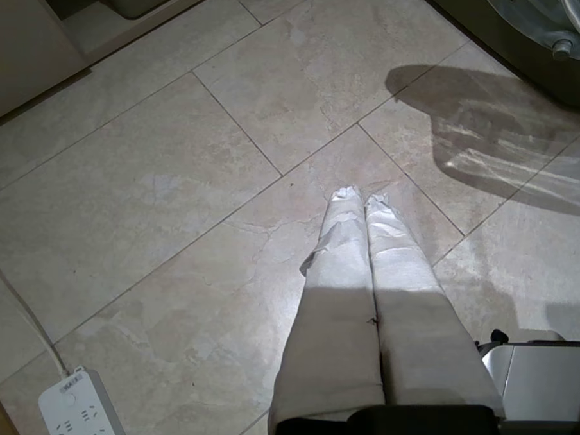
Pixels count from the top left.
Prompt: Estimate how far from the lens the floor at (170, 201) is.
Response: 0.922 metres

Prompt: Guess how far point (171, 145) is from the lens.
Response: 0.964 metres

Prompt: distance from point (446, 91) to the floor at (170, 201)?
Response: 0.681 metres

